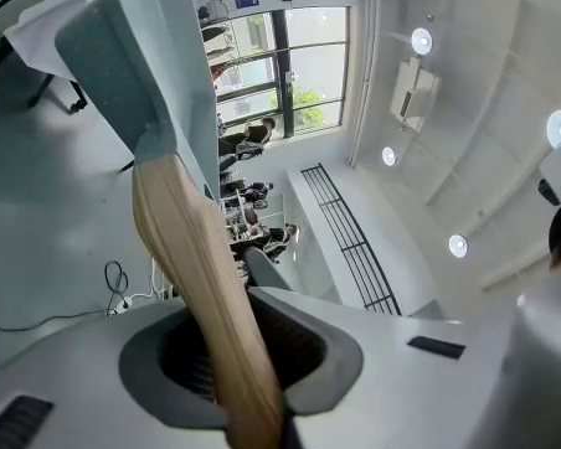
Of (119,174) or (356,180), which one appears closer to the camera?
(119,174)

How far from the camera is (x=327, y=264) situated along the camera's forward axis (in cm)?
469.1

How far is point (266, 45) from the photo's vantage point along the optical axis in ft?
9.433

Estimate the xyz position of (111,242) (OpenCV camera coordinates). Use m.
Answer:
(-0.992, 0.145, 0.846)

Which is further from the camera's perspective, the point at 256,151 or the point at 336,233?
the point at 336,233

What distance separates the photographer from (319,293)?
18.783 feet

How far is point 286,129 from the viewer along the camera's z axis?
4.843 m

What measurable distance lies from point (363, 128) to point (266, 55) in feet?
10.674

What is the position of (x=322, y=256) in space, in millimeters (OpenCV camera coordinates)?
(1060, 809, 4862)

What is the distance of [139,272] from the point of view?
1072 millimetres

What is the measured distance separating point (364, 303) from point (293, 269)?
127.60 inches

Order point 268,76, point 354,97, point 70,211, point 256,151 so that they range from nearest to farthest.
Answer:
1. point 70,211
2. point 256,151
3. point 268,76
4. point 354,97

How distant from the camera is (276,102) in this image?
410.6 cm

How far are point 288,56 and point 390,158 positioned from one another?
3494mm

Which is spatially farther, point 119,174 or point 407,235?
point 407,235

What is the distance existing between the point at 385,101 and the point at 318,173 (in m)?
2.892

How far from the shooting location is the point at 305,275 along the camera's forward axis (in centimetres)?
679.5

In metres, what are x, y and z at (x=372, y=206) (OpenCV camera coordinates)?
(2.675, -0.463, 5.311)

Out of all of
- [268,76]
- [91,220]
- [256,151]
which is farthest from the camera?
[268,76]

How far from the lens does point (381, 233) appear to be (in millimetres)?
4920

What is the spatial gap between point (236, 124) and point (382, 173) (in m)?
4.769

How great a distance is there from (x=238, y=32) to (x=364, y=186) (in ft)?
17.160

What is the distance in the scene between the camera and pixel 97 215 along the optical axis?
2.472ft
